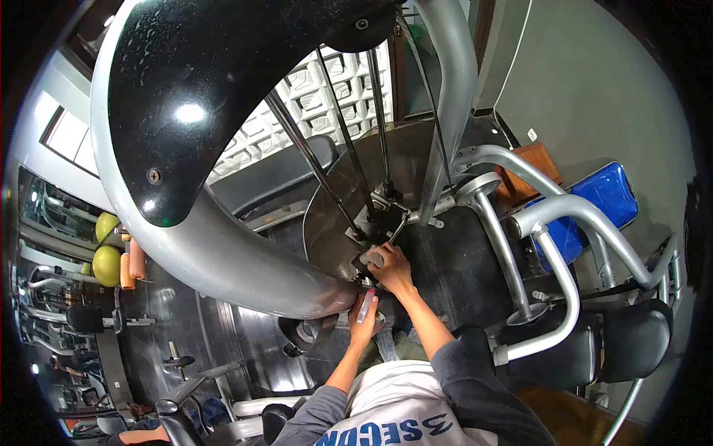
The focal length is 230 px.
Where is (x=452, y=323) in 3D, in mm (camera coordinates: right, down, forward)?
(592, 538, 1214)

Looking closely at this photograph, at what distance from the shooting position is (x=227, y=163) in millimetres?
1429

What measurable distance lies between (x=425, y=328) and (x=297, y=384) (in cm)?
128.4

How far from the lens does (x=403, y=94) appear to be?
133.1 cm

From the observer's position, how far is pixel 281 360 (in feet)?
4.312

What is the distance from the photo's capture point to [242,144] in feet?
4.363

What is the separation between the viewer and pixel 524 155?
109.6 cm

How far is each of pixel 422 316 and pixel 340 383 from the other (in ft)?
0.746

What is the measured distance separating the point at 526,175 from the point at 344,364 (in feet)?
2.992

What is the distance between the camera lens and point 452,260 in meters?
1.331

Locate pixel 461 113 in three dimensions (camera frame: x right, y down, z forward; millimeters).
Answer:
(278, -311, 483)

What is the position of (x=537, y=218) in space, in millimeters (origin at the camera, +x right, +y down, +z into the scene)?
(357, -30, 338)

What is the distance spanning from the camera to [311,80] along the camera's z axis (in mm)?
1038

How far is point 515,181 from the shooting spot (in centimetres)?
105.7

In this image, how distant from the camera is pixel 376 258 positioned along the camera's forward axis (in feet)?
1.867

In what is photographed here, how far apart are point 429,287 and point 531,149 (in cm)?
116.1

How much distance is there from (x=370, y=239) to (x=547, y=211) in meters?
0.640
